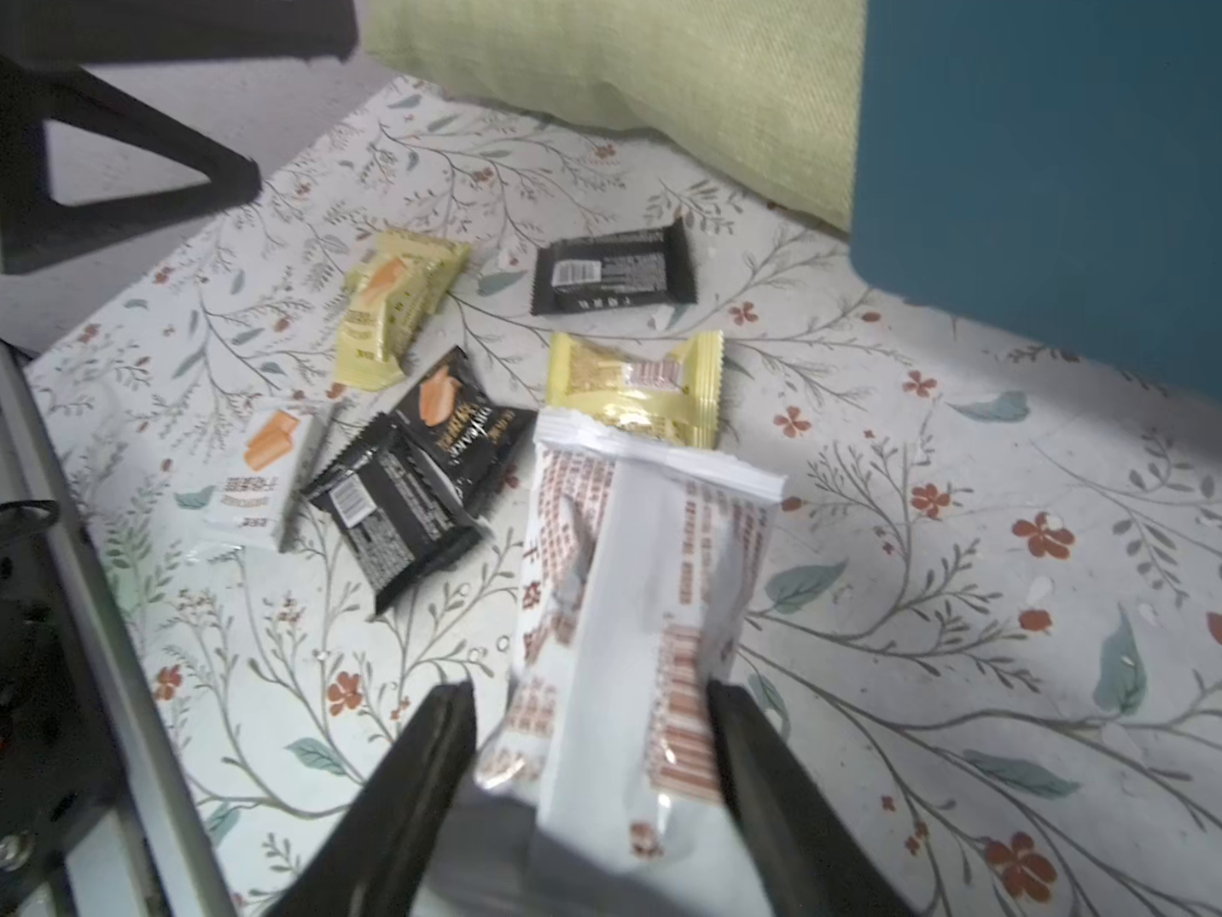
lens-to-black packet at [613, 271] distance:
31 centimeters
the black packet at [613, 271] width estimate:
4 centimeters
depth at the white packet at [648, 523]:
10 centimeters
